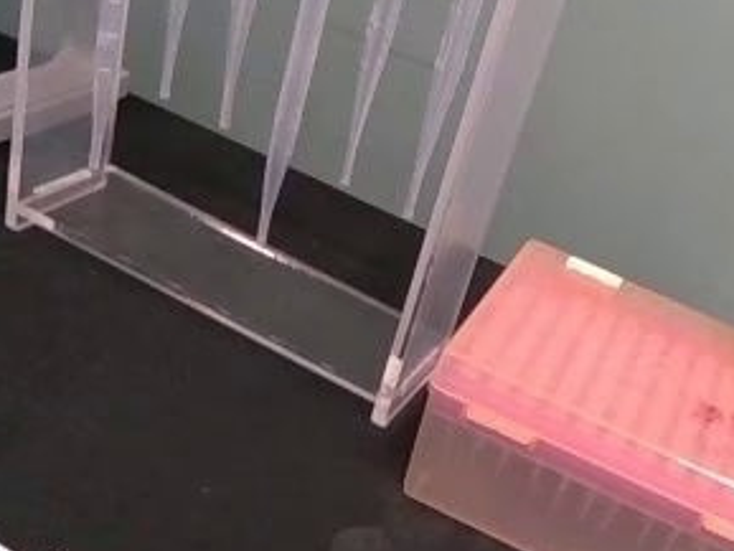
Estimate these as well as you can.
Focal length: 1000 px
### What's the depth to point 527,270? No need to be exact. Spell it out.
Thirty-two centimetres.

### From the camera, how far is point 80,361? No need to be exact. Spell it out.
Thirty-two centimetres.

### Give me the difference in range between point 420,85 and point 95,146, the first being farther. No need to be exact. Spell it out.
Thirty-seven centimetres.

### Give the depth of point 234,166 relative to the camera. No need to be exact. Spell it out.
Forty-four centimetres.

